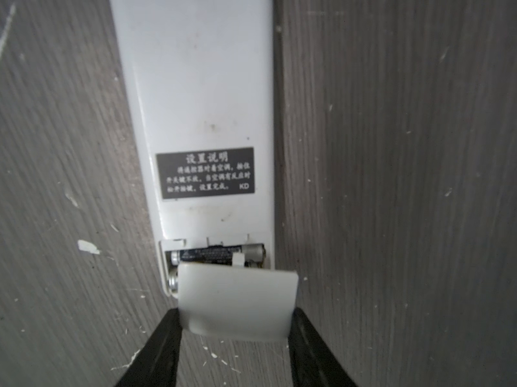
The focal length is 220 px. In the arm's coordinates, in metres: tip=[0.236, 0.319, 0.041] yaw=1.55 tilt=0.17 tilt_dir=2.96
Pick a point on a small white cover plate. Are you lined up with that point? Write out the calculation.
Small white cover plate: at (237, 302)
Where the gripper would land: (232, 320)
Error right in the picture: about 0.002 m
Error up in the picture: about 0.013 m
Picture right, in the arm's axes = (cos(yaw), sin(yaw)) = (cos(1.55), sin(1.55)) = (0.021, 1.000)
Picture up, in the arm's axes = (-sin(yaw), cos(yaw)) = (-1.000, 0.021)
Move = error right * picture right + error up * picture up = 0.002 * (0.021, 1.000) + 0.013 * (-1.000, 0.021) = (-0.013, 0.002) m
New position = tip + move = (0.236, 0.319) + (-0.013, 0.002) = (0.223, 0.321) m
Distance to move = sqrt((-0.013)^2 + 0.002^2) = 0.013 m
Lined up (within 0.02 m)? 0.013 < 0.02, so yes
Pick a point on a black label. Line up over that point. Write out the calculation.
Black label: at (205, 173)
Where the gripper would land: (232, 320)
Error right in the picture: about -0.010 m
Error up in the picture: about 0.059 m
Picture right, in the arm's axes = (cos(yaw), sin(yaw)) = (cos(1.55), sin(1.55)) = (0.021, 1.000)
Picture up, in the arm's axes = (-sin(yaw), cos(yaw)) = (-1.000, 0.021)
Move = error right * picture right + error up * picture up = -0.010 * (0.021, 1.000) + 0.059 * (-1.000, 0.021) = (-0.059, -0.009) m
New position = tip + move = (0.236, 0.319) + (-0.059, -0.009) = (0.177, 0.310) m
Distance to move = sqrt((-0.059)^2 + (-0.009)^2) = 0.060 m
Already lined up (within 0.02 m)? 0.060 >= 0.02, so no
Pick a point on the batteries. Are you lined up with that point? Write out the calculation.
Batteries: at (216, 256)
Where the gripper would land: (232, 320)
Error right in the picture: about -0.007 m
Error up in the picture: about 0.025 m
Picture right, in the arm's axes = (cos(yaw), sin(yaw)) = (cos(1.55), sin(1.55)) = (0.021, 1.000)
Picture up, in the arm's axes = (-sin(yaw), cos(yaw)) = (-1.000, 0.021)
Move = error right * picture right + error up * picture up = -0.007 * (0.021, 1.000) + 0.025 * (-1.000, 0.021) = (-0.025, -0.006) m
New position = tip + move = (0.236, 0.319) + (-0.025, -0.006) = (0.211, 0.313) m
Distance to move = sqrt((-0.025)^2 + (-0.006)^2) = 0.026 m
Lined up (within 0.02 m)? 0.026 >= 0.02, so no
